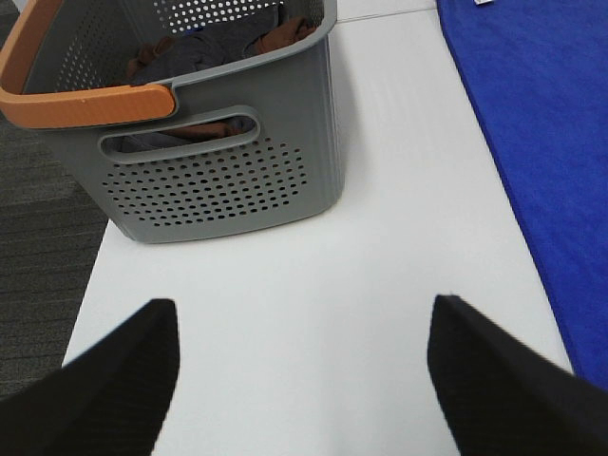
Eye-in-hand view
| pixel (x=85, y=45) depth value (mm) | 494 |
| true distance pixel (x=523, y=296) to pixel (x=136, y=112) (mm) | 325 |
| pixel (x=204, y=301) depth (from camera) (mm) | 421 |
| farther item, pixel (x=515, y=80) vs pixel (x=136, y=112) | pixel (x=515, y=80) |
